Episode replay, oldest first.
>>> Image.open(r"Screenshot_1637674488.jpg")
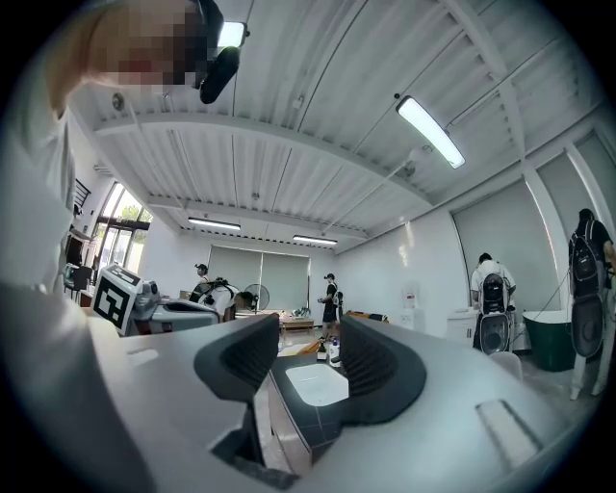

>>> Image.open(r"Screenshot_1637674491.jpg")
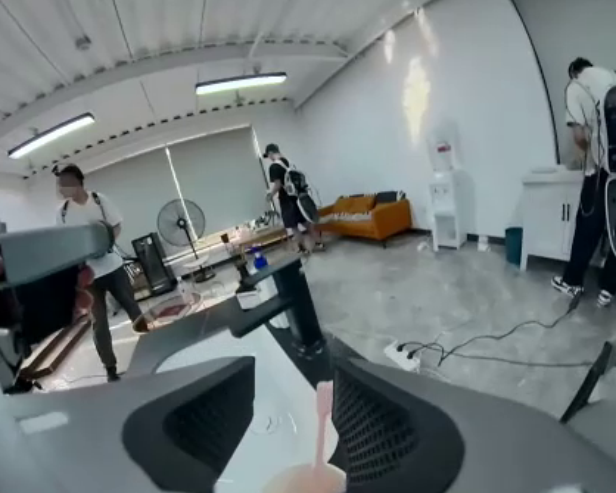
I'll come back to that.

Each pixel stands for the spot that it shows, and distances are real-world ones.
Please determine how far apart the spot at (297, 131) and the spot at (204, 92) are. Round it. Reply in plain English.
The distance is about 2.4 meters.

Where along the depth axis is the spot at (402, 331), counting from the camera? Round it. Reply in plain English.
Roughly 1.4 meters.

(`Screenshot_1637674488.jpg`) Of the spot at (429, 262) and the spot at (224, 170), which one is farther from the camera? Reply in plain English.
The spot at (429, 262) sits farther back.

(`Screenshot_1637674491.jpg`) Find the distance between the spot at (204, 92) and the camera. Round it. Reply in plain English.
Depth: 2.1 meters.

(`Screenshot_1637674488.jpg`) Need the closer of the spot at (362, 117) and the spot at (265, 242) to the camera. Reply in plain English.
Pretty sure it's the spot at (362, 117).

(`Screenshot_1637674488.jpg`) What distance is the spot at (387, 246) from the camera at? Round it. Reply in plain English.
I'd say 3.3 meters.

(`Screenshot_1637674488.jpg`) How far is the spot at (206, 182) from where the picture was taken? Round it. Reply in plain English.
Its depth is about 2.0 meters.

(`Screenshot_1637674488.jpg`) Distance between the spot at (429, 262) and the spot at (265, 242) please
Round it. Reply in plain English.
It's about 4.5 meters.

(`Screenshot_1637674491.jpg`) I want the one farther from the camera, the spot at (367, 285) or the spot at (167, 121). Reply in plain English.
I'd go with the spot at (167, 121).

